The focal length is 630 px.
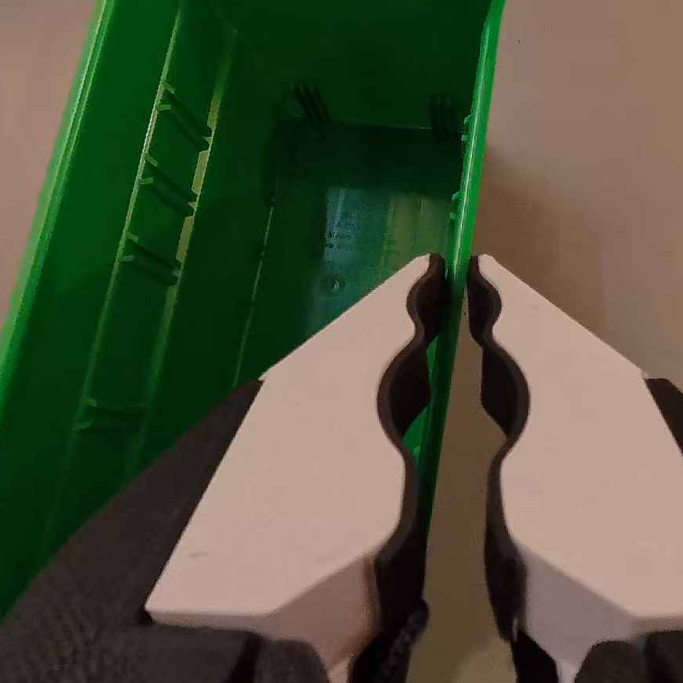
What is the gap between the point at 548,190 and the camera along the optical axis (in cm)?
23.9

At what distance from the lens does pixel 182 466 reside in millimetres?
85

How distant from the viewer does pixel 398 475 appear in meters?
0.079

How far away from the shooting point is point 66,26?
1.012ft

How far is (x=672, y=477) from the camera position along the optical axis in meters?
0.073
